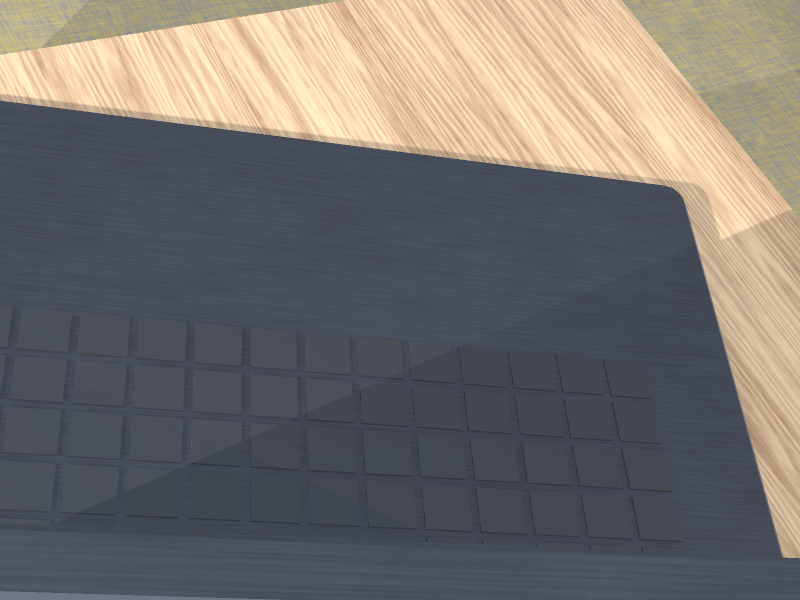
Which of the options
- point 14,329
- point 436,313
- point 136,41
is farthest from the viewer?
point 136,41

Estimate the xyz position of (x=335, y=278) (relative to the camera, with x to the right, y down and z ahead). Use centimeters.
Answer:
(-2.4, -0.8, 43.9)

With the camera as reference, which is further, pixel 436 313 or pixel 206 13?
pixel 206 13

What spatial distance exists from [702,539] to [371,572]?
0.288 metres

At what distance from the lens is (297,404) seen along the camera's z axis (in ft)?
1.319

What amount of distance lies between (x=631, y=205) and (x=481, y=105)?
8.3 centimetres

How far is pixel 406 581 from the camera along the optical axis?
152mm

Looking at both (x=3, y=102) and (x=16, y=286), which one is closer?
(x=16, y=286)

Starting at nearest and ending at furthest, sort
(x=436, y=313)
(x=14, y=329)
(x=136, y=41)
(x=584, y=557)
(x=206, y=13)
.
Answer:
(x=584, y=557) < (x=14, y=329) < (x=436, y=313) < (x=136, y=41) < (x=206, y=13)

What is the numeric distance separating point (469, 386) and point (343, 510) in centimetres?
7.1

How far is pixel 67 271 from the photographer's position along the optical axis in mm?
411

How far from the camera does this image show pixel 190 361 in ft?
1.320

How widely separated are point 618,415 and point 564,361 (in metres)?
0.028

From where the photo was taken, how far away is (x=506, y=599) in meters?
0.155

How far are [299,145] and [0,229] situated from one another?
0.396ft

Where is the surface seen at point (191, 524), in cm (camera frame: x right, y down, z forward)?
(-6.4, 6.9, 36.8)

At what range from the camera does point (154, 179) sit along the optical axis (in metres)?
0.444

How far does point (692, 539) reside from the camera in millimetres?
413

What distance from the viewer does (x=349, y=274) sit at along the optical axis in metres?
0.442

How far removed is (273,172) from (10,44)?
1.351 meters

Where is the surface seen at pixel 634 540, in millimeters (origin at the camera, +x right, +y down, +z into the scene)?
(80, 82, 406)

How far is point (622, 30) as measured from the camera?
1.944 ft
